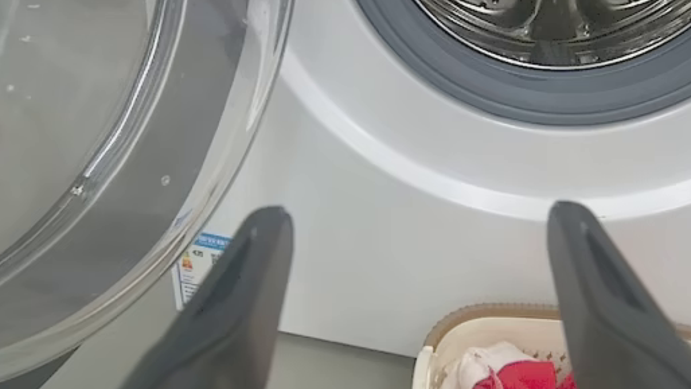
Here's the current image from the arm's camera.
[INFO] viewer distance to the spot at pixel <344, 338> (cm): 62.0
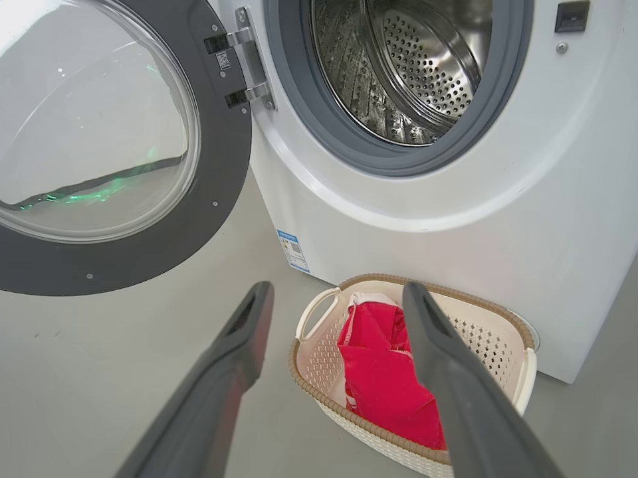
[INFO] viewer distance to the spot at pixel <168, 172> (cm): 43.6
